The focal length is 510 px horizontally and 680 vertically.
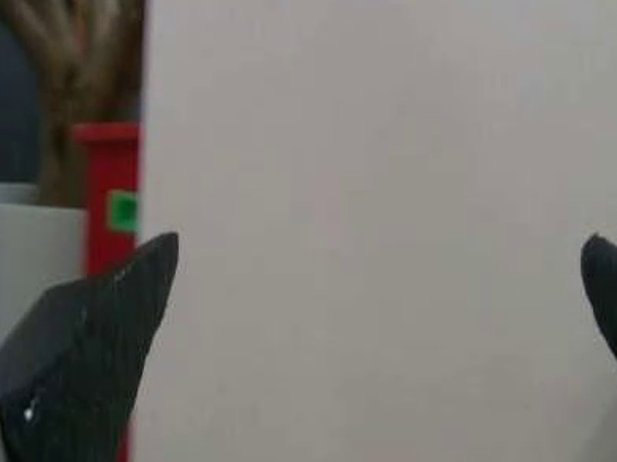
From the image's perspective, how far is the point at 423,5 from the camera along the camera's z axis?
0.44 metres

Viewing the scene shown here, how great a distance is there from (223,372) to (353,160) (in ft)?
0.64

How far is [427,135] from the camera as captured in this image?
438mm

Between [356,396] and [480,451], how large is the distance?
0.11 m

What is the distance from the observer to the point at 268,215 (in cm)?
47.8

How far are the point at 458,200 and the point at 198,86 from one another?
0.833ft

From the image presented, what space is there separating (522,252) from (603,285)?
13.11 inches

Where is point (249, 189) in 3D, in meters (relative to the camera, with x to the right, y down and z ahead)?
(-0.054, -0.028, 0.483)

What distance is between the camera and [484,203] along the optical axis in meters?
0.43

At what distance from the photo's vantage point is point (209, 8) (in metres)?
0.49

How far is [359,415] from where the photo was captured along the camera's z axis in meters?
0.46

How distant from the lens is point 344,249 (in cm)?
46.0

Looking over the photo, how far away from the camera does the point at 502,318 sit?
1.390 feet

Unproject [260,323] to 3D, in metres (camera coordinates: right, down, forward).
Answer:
(-0.044, 0.066, 0.483)

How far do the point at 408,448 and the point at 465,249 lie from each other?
142 mm

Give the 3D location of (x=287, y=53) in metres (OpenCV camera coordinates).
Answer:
(-0.018, -0.120, 0.470)

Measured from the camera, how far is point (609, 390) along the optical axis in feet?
1.31

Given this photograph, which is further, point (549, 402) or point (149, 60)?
point (149, 60)

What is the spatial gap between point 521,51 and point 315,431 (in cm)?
30.7
